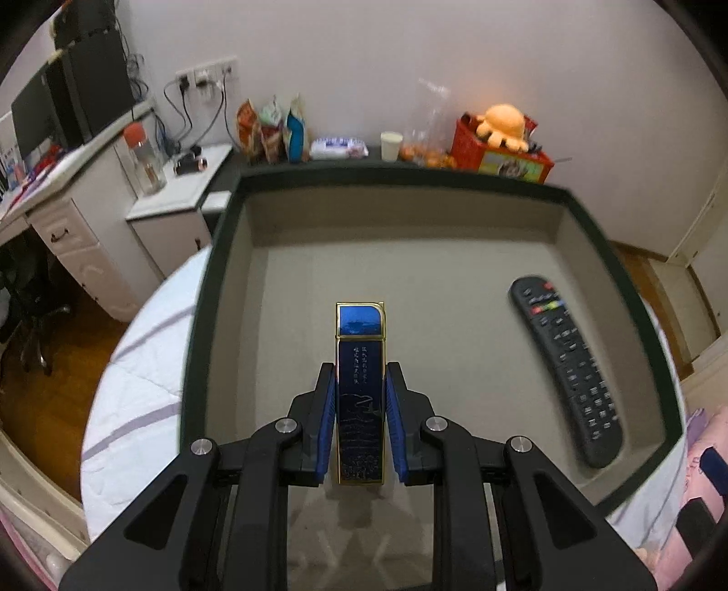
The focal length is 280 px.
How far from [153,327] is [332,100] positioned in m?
0.933

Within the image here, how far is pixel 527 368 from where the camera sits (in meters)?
0.156

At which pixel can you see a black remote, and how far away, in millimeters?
(568,368), 138 millimeters

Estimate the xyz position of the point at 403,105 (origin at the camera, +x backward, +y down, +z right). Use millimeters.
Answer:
(-797, -674, 161)

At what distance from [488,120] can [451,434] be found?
0.994 m

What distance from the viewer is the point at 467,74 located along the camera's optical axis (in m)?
0.672

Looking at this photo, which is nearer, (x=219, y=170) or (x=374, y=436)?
(x=374, y=436)

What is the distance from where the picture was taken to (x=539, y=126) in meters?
0.796

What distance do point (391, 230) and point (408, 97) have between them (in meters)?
0.863

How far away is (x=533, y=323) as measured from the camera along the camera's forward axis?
0.161 meters

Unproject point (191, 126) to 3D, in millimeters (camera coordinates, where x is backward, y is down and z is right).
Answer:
(-774, -653, -627)

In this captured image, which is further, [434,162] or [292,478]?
[434,162]

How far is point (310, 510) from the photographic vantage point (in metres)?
0.110

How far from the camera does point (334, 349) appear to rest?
16.1 cm

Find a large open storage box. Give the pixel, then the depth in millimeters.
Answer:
(409,191), 191 millimeters

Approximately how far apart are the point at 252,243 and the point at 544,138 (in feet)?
4.119

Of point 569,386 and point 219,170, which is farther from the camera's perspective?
point 219,170

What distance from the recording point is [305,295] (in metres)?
0.180

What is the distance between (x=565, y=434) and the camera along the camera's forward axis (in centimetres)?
12.9
